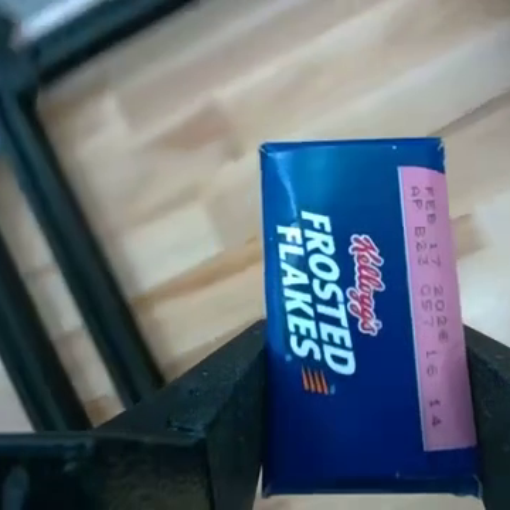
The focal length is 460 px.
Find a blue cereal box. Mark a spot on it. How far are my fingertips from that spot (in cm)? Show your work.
Where the fingertips would meet: at (359, 339), depth ≈ 11.0 cm
Blue cereal box: at (366, 312), depth ≈ 8.5 cm
Forward = object depth - fingertip depth = 8.5 - 11.0 = -2.5 cm
Right of the fingertips ≈ -0.1 cm
Down from the fingertips ≈ -0.9 cm
Straight-line distance = √(forward² + right² + down²) = √((-2.5)² + (-0.1)² + (-0.9)²) = 2.7 cm
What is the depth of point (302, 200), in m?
0.090
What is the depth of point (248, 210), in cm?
26.9
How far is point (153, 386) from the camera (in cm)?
25.6
